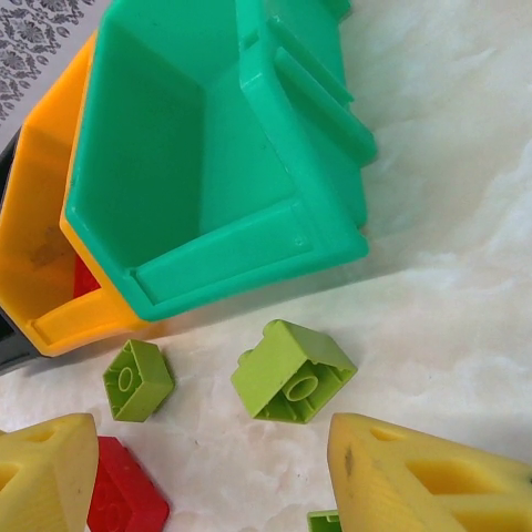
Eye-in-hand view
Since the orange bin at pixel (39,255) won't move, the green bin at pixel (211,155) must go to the left in the image to meet it.
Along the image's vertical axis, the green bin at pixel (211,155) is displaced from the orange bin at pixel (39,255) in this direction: up.
